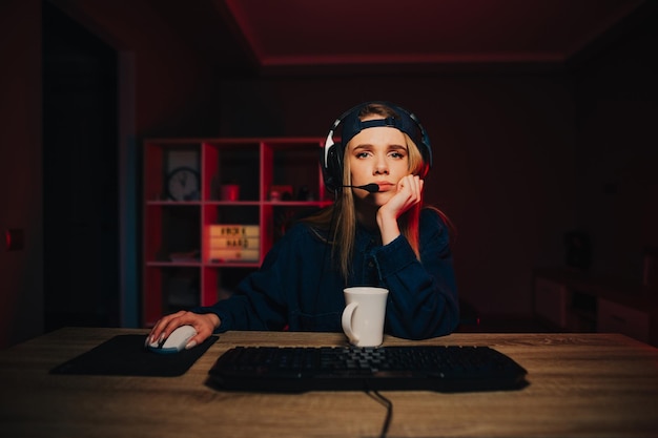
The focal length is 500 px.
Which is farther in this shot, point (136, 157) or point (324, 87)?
point (324, 87)

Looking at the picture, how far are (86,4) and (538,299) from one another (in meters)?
4.44

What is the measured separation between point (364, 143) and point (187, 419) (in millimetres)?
812

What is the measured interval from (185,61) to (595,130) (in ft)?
12.7

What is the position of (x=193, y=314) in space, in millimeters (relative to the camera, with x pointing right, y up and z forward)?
(-294, -208, 1079)

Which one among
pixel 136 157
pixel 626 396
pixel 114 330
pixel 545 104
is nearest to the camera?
pixel 626 396

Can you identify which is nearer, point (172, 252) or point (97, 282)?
point (172, 252)

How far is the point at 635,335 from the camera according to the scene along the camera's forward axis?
298 cm

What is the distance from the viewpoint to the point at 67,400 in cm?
70

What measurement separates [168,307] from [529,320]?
3586 millimetres

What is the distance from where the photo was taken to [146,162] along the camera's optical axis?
125 inches

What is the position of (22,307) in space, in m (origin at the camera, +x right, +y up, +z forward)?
(-1.36, -0.39, 2.20)

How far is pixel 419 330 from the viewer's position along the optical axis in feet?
3.51

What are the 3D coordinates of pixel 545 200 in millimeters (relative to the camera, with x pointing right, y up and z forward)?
(2289, 200, 5258)

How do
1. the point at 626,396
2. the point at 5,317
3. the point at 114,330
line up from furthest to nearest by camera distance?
the point at 5,317, the point at 114,330, the point at 626,396

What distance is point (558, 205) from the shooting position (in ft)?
17.2

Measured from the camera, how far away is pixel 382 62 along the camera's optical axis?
5.08m

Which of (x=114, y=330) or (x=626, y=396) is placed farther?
(x=114, y=330)

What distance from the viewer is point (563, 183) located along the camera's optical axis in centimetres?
525

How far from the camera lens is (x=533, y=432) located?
605 millimetres

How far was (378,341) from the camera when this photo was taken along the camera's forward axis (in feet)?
3.19

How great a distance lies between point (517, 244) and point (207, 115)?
3481 millimetres

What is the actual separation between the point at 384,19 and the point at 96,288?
11.1 feet
